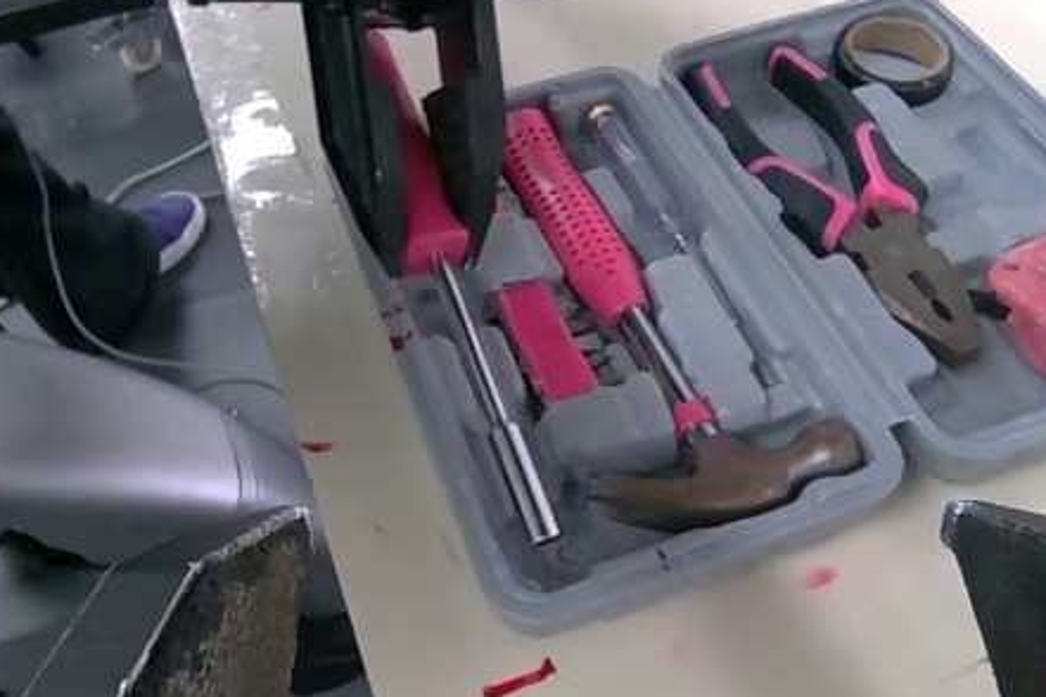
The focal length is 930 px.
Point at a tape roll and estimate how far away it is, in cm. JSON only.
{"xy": [902, 39], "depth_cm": 35.8}
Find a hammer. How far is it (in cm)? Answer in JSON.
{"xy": [738, 480], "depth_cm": 25.1}
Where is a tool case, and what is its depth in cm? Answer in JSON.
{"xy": [791, 347], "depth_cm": 28.0}
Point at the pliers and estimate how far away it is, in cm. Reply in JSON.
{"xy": [876, 224], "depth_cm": 30.4}
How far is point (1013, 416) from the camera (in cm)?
26.8
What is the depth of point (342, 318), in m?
0.307
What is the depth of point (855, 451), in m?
0.256
